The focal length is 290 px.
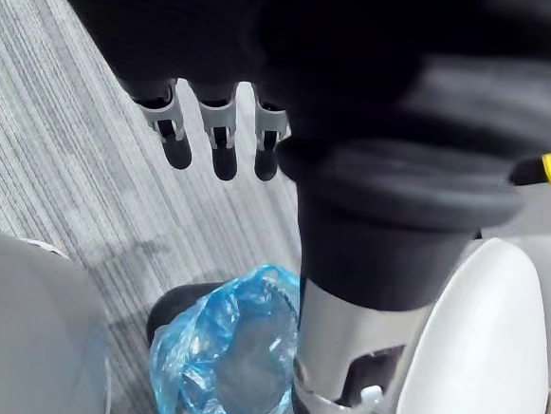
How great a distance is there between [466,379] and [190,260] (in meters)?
0.552

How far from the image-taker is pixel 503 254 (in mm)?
668

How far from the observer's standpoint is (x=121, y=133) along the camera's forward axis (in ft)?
1.795

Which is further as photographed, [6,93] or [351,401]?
[6,93]

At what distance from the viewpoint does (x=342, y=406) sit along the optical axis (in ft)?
0.301

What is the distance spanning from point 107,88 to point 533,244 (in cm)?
111.6

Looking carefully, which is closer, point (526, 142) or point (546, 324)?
point (526, 142)

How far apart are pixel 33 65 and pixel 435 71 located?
0.641 metres

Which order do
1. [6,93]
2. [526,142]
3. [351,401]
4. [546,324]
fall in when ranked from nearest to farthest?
[526,142]
[351,401]
[6,93]
[546,324]

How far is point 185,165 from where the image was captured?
174 millimetres

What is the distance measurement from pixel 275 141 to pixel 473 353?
58.5 centimetres

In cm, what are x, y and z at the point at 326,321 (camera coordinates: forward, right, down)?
(7.7, 1.4, 3.1)

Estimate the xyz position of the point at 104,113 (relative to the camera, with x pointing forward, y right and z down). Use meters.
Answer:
(0.535, -0.312, -0.169)

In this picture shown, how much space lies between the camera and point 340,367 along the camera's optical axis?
0.082 m

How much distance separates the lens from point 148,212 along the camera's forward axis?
55.7 centimetres

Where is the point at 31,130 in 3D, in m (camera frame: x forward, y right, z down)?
(0.471, -0.393, -0.122)

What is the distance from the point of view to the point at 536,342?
0.636 m

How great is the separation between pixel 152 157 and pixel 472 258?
2.444ft

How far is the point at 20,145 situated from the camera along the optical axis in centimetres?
46.1

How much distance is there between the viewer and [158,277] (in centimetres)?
55.5

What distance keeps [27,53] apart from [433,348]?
2.870ft

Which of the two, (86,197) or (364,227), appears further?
(86,197)

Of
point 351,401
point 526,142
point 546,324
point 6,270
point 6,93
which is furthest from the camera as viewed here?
point 546,324
